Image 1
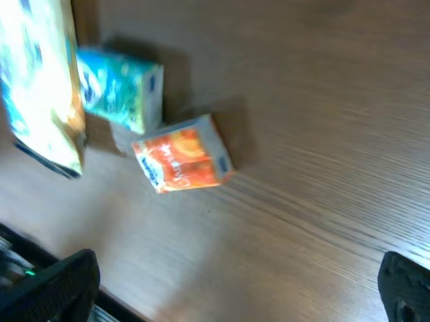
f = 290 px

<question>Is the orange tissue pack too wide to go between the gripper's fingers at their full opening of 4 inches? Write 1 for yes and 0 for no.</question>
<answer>0</answer>
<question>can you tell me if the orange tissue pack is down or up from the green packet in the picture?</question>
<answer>Down</answer>
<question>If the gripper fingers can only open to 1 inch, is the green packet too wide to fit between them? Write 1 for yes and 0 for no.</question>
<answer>1</answer>
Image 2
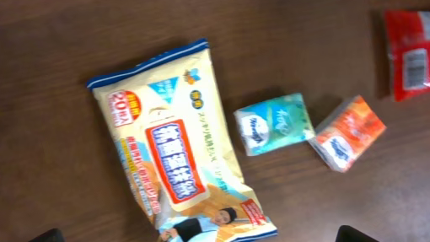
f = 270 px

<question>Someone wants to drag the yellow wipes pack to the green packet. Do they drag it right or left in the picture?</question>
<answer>Right</answer>
